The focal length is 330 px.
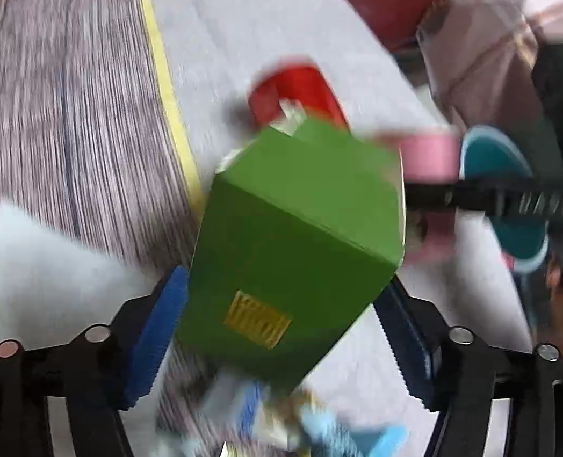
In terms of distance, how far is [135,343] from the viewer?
0.077 m

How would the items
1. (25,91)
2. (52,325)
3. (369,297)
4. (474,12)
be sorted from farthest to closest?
1. (474,12)
2. (25,91)
3. (52,325)
4. (369,297)

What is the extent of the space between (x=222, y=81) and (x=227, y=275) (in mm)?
197

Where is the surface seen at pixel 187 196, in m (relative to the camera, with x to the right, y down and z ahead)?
(-0.064, -0.021, 0.218)

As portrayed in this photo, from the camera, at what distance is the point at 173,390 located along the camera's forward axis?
174 mm

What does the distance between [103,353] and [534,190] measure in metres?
0.176

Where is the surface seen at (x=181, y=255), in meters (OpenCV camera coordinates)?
(-0.064, 0.018, 0.204)

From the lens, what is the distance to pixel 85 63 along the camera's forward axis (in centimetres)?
22.0

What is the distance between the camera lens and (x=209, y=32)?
0.873 feet

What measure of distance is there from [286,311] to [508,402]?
29.0 centimetres

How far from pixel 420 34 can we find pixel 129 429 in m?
0.773

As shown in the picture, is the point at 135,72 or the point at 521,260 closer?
the point at 135,72

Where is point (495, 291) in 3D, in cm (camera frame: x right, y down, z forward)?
(20.6, 6.8, 26.8)

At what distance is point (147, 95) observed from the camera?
231 mm

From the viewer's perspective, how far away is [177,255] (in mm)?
203

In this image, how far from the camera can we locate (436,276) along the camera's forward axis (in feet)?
0.825

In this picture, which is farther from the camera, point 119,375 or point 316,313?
point 316,313

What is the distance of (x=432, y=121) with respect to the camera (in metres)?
0.316

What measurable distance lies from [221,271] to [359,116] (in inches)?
8.82

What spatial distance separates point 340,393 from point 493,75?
54.1 cm

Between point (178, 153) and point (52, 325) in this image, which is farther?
point (178, 153)

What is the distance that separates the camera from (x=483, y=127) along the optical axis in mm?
500

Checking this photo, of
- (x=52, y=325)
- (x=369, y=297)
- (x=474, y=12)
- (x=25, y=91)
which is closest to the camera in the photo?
(x=369, y=297)
